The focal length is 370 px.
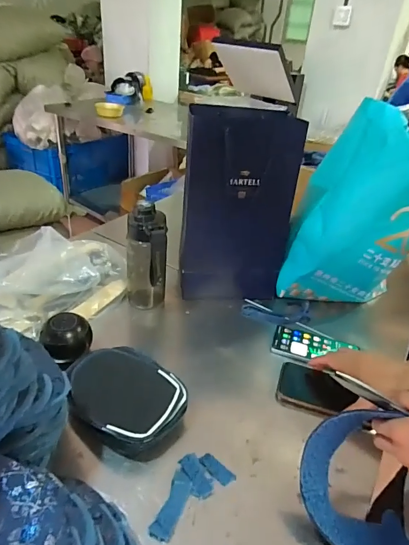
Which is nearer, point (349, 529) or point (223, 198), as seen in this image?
point (349, 529)

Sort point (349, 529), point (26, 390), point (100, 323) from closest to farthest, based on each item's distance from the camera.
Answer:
point (26, 390), point (349, 529), point (100, 323)

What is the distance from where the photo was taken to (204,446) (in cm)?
50.6

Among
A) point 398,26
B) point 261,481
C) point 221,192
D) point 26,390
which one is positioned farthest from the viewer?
point 398,26

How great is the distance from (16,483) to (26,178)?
1835mm

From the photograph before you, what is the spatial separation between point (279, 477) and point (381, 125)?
0.58 m

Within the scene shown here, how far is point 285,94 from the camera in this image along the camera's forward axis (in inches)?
84.67

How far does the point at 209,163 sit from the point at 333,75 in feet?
7.16

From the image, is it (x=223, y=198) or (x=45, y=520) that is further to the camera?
(x=223, y=198)

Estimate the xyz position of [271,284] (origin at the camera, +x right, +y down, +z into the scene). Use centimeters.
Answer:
(14.5, 2.7, 80.0)

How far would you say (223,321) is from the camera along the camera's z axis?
2.408 feet

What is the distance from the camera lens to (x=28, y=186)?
1.87m

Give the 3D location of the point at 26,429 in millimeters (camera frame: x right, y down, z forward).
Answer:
(-185, 164, 382)

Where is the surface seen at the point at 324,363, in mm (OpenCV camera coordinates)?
(195, 147, 595)

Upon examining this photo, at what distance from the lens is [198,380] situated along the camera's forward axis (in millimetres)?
610

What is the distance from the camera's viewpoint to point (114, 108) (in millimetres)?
2421

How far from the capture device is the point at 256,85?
2215 millimetres

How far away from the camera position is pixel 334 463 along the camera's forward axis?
1.853ft

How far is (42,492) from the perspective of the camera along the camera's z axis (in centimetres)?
32.6

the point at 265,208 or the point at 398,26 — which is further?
the point at 398,26

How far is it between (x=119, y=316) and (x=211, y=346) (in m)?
0.20

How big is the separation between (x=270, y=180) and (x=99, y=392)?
0.45m

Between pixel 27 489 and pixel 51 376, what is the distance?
0.437 feet
